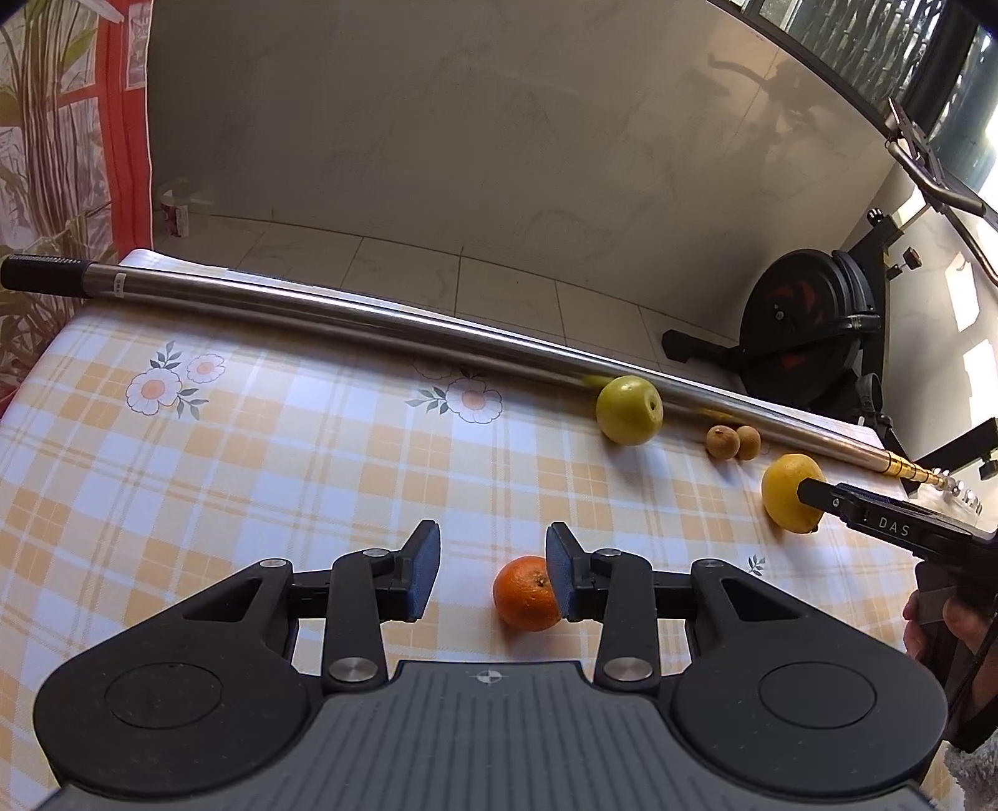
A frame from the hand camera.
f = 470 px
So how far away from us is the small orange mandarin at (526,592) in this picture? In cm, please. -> 20.4
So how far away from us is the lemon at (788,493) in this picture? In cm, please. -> 29.8
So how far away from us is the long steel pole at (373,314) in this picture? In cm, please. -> 29.8
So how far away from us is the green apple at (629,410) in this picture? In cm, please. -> 29.8
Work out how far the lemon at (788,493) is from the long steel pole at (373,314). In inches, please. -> 12.9
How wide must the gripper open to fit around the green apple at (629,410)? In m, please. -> 0.046
